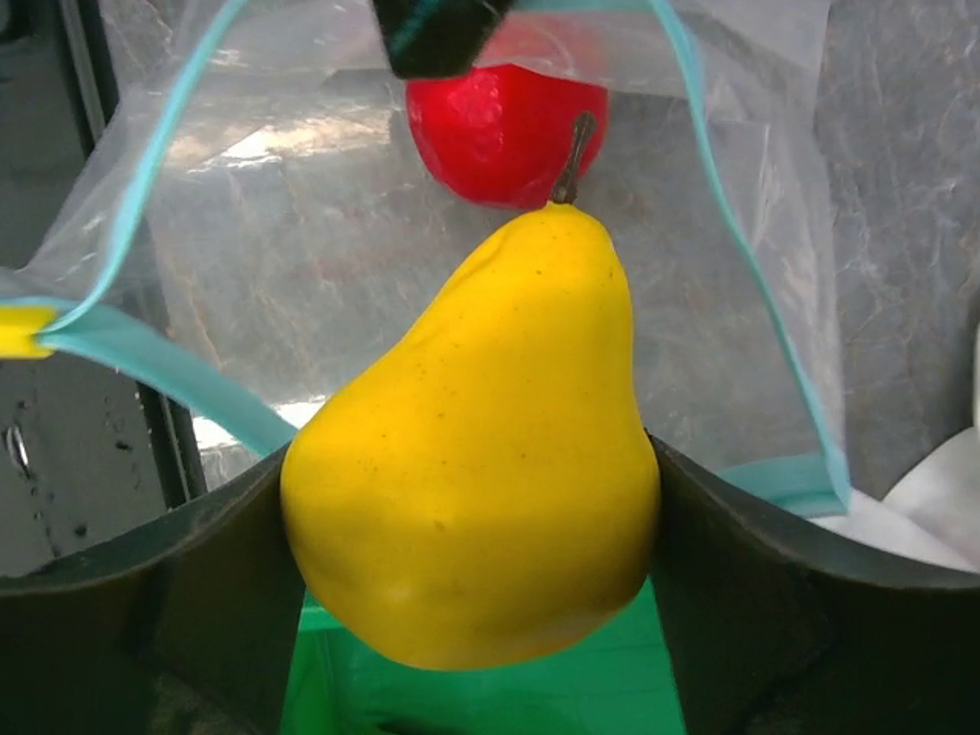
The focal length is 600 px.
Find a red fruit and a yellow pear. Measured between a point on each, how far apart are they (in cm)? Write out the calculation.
Red fruit: pixel (492, 129), depth ≈ 20.3 cm
Yellow pear: pixel (470, 490), depth ≈ 10.0 cm
Gap in the image plane ≈ 10.2 cm
Depth gap = 20.3 - 10.0 = 10.3 cm
Straight-line distance = sqrt(gap in the image plane^2 + depth gap^2) = sqrt(10.2^2 + 10.3^2) = 14.5 cm
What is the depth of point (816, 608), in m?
0.068
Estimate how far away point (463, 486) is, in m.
0.100
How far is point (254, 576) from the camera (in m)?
0.104
